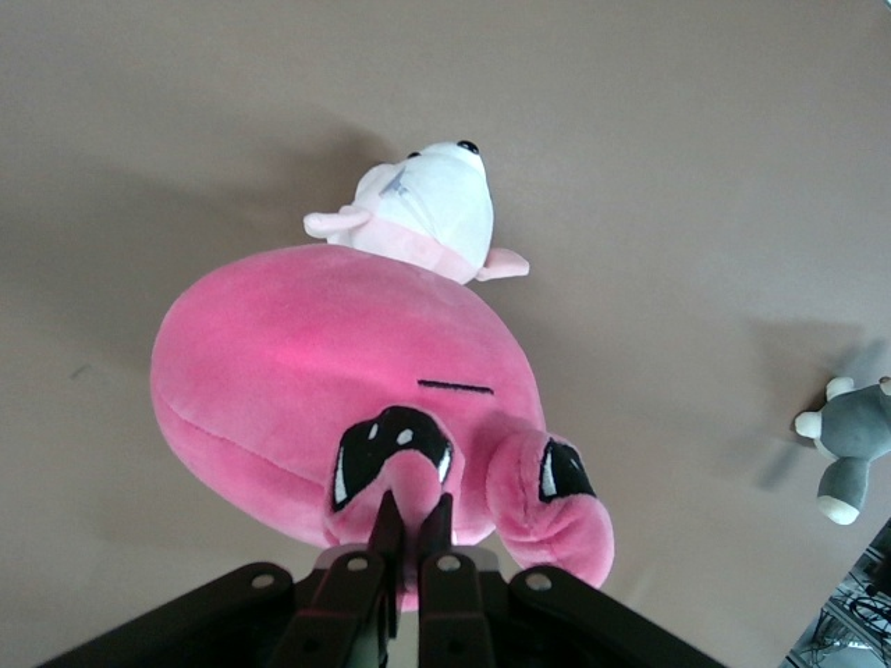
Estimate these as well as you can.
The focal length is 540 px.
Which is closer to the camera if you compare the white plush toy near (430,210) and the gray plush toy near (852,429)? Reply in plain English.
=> Depth-wise, of the white plush toy near (430,210) and the gray plush toy near (852,429), the nearer is the white plush toy.
